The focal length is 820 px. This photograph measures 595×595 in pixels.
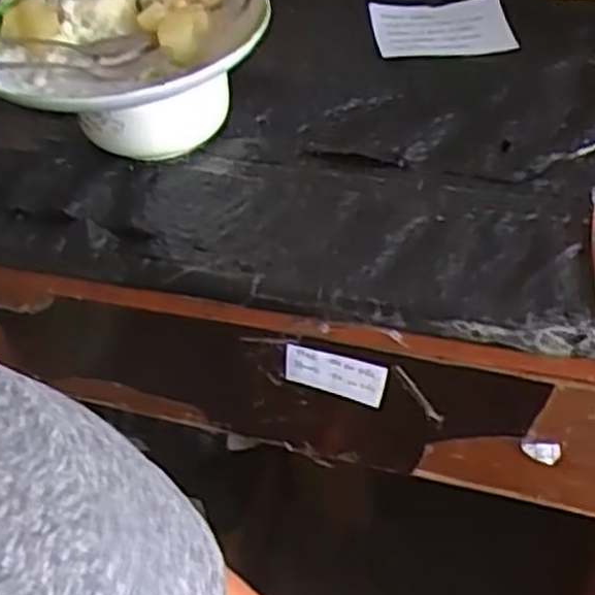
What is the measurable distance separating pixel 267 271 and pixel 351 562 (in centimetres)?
72.2

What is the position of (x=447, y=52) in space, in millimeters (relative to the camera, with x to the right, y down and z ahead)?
(133, -218, 732)

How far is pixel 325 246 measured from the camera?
544 mm

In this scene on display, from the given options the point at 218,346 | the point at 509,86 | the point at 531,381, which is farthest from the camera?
the point at 509,86

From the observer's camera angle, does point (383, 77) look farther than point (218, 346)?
Yes

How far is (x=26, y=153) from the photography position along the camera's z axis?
0.65m

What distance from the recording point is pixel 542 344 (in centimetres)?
48.4

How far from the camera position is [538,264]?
0.52 metres

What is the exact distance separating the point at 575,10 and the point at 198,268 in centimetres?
46.3

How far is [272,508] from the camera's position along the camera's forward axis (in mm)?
1173

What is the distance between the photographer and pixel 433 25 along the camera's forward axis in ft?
2.47

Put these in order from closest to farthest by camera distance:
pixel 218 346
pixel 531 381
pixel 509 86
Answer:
pixel 531 381 < pixel 218 346 < pixel 509 86

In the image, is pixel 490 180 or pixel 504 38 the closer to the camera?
pixel 490 180

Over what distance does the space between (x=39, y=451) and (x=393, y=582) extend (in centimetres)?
94.6

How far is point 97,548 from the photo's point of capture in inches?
10.58

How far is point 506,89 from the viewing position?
0.65 m

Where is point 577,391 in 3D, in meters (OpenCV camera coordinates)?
(0.171, 0.057, 0.501)

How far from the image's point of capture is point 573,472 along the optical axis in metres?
0.54

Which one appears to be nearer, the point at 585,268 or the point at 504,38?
the point at 585,268

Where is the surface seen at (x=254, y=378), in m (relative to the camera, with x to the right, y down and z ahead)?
(-0.030, 0.057, 0.574)

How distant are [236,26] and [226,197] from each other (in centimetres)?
13.6

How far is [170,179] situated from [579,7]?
0.43m
